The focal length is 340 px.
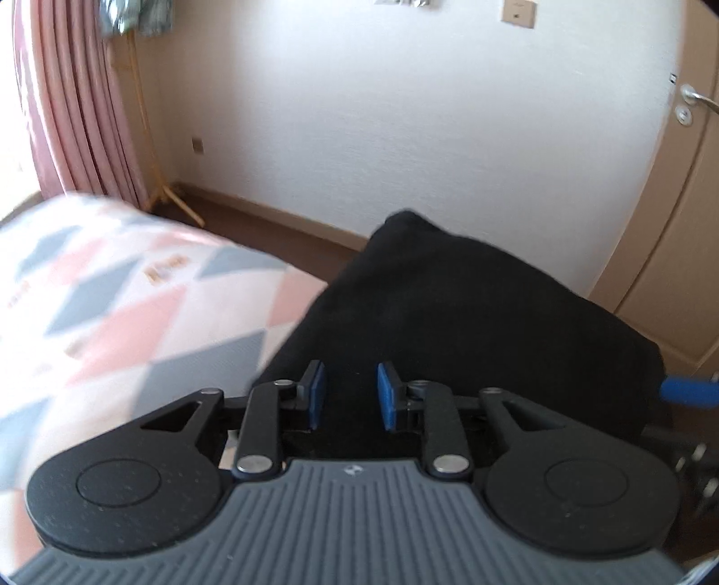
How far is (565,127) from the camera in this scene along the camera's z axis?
69.3 cm

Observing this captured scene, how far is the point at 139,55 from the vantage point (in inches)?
39.80

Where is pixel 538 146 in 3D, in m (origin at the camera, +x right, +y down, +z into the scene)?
(0.503, -0.396, 0.768)

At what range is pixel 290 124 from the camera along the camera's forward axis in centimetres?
106.0

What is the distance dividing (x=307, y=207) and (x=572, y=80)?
1034mm

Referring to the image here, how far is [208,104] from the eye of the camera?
111.0cm

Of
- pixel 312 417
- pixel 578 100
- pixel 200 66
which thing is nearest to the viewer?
pixel 312 417

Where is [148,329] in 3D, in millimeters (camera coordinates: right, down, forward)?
(-236, 44, 328)

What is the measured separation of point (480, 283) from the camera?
228 mm

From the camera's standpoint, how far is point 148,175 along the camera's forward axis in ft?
4.609

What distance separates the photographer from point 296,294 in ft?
1.294

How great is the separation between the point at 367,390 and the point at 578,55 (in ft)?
3.074

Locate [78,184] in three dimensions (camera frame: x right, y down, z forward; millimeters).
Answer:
(-1180, -451, 1010)

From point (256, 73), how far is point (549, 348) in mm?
1204

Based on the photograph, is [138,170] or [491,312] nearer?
[491,312]

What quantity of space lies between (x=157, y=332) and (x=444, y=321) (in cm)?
30.2

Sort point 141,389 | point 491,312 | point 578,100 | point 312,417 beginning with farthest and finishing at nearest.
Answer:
point 578,100 > point 141,389 > point 491,312 > point 312,417

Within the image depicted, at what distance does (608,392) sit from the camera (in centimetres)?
17.4

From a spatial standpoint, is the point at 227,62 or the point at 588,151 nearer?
the point at 588,151

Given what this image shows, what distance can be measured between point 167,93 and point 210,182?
0.493m

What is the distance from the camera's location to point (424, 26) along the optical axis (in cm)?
68.7

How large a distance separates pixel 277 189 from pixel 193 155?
1.623ft
